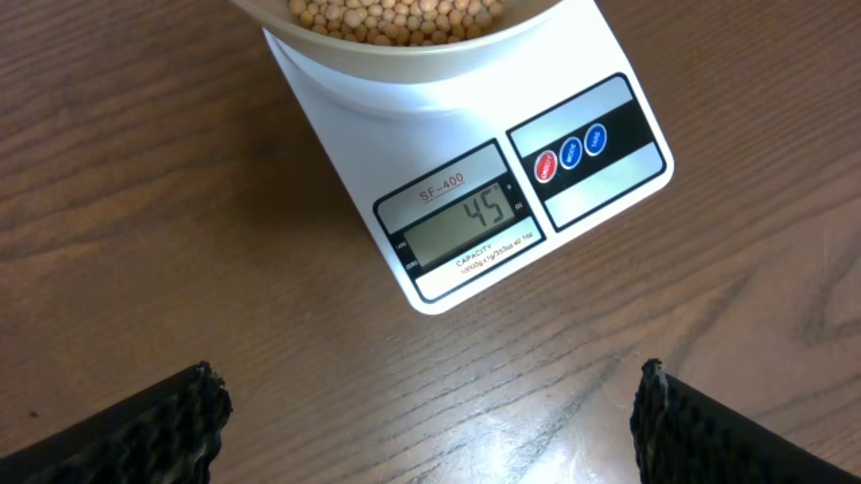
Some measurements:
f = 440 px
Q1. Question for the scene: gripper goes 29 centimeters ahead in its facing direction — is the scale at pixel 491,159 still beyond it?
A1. no

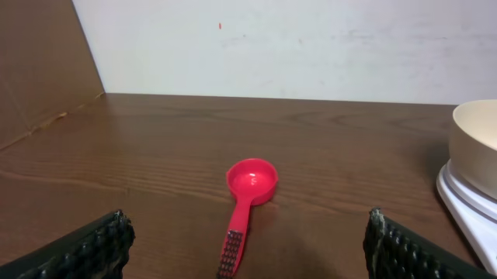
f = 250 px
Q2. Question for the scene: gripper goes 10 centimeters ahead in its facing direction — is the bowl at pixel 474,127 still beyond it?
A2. yes

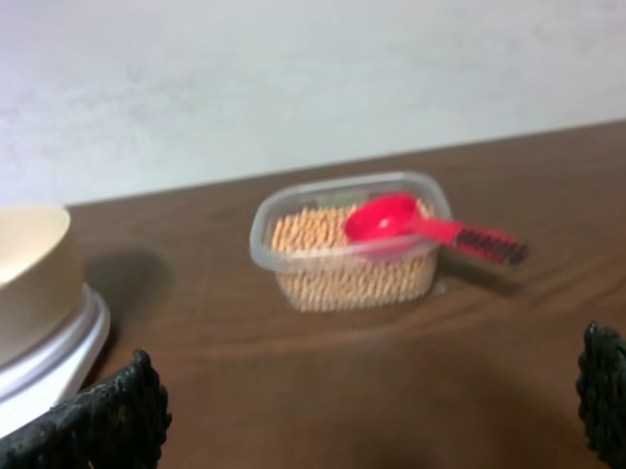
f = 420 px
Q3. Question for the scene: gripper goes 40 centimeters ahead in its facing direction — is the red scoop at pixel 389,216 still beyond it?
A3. no

